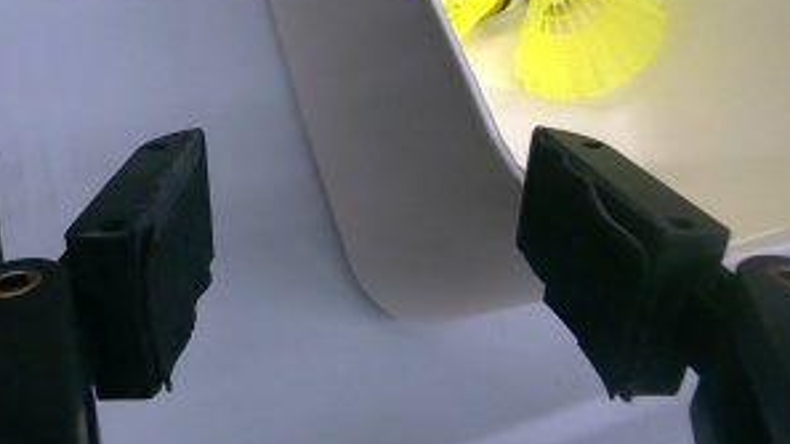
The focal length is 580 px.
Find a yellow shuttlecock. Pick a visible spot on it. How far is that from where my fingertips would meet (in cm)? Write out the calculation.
Where the fingertips would meet: pixel (378, 204), depth ≈ 11.2 cm
Yellow shuttlecock: pixel (591, 33), depth ≈ 27.2 cm
Ahead = object depth − fingertip depth = 27.2 − 11.2 = 16.0 cm
Right of the fingertips ≈ 11.5 cm
Down from the fingertips ≈ -7.8 cm
Distance = √(ahead² + right² + down²) = √(16.0² + 11.5² + (-7.8)²) = 21.2 cm
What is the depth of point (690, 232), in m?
0.073
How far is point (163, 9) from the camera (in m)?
0.274
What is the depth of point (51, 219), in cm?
23.2
